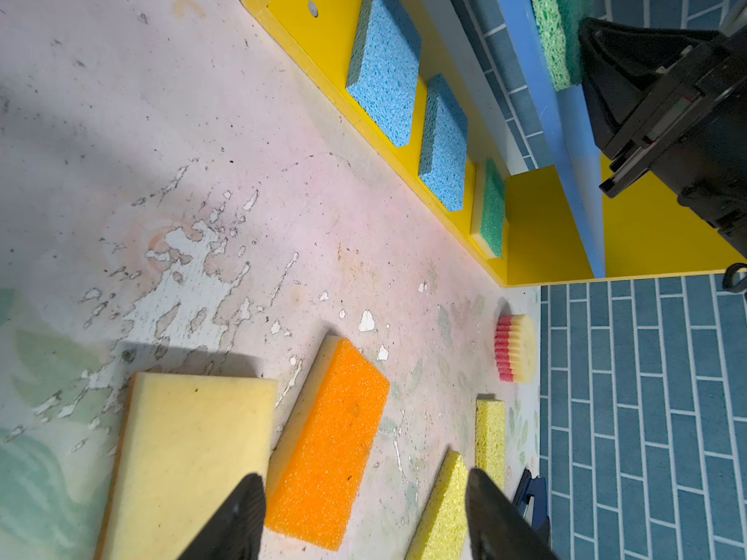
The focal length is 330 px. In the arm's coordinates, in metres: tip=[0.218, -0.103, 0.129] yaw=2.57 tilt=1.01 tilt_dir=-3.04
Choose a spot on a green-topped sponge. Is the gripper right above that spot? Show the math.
Green-topped sponge: pixel (492, 212)
Where the gripper would land: (189, 423)
Error right in the image ≈ 0.390 m
Error up in the image ≈ 0.184 m
Image right, in the arm's axes = (cos(yaw), sin(yaw)) = (cos(2.57), sin(2.57)) = (-0.841, 0.541)
Image up, in the arm's axes = (-sin(yaw), cos(yaw)) = (-0.541, -0.841)
Move = error right × image right + error up × image up = 0.390 × (-0.841, 0.541) + 0.184 × (-0.541, -0.841) = (-0.428, 0.056) m
Target = tip + move = (0.218, -0.103) + (-0.428, 0.056) = (-0.210, -0.047) m
Length of the move = √((-0.428)² + 0.056²) = 0.432 m
Lined up (within 0.02 m)? 0.432 ≥ 0.02, so no
